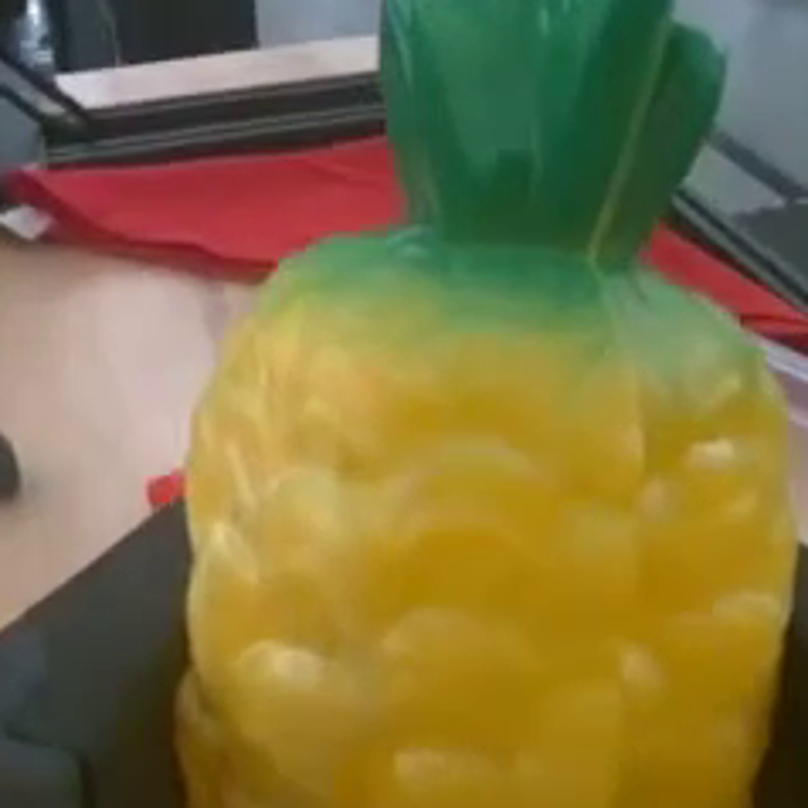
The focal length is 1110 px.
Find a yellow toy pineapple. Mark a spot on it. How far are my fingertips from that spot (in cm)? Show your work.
Where the fingertips would meet: pixel (438, 559), depth ≈ 10.9 cm
Yellow toy pineapple: pixel (487, 616), depth ≈ 6.7 cm
Ahead = object depth - fingertip depth = 6.7 - 10.9 = -4.2 cm
Right of the fingertips ≈ -0.1 cm
Down from the fingertips ≈ -0.4 cm
Distance = sqrt(ahead^2 + right^2 + down^2) = sqrt((-4.2)^2 + (-0.1)^2 + (-0.4)^2) = 4.2 cm
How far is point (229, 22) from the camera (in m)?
2.415
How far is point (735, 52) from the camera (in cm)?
302.9
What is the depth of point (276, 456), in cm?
7.4
